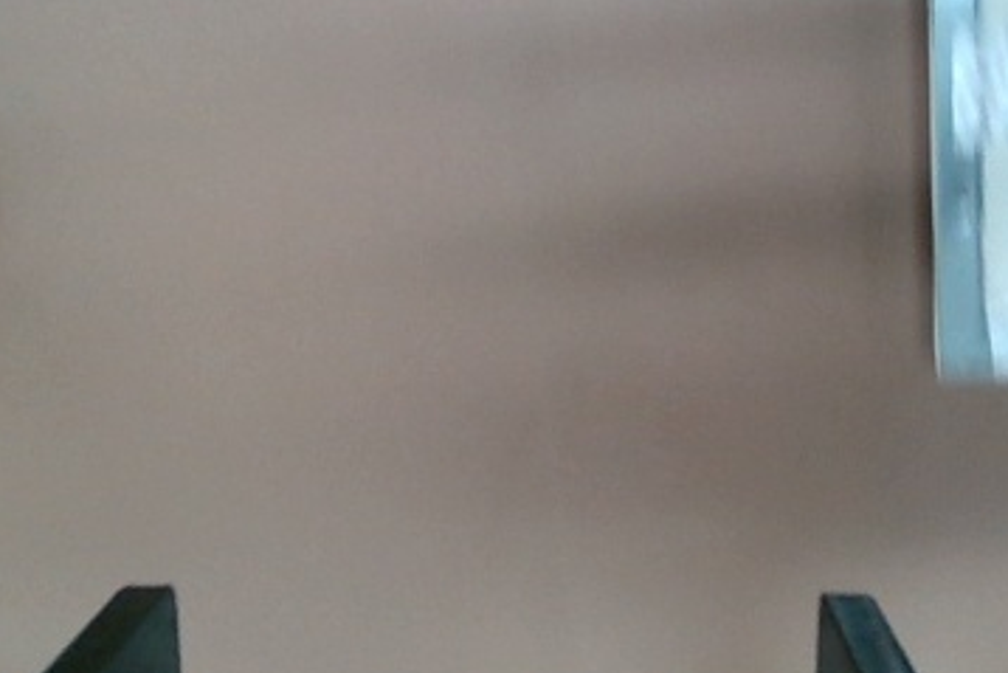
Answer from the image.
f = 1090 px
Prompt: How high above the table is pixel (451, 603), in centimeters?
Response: It's 0.0cm up.

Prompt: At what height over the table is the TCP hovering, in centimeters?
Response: The tips are 39.7cm up.

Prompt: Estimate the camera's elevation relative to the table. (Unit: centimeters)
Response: It's 52.7cm up.

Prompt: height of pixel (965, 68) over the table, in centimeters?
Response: Its height is 3.4cm.

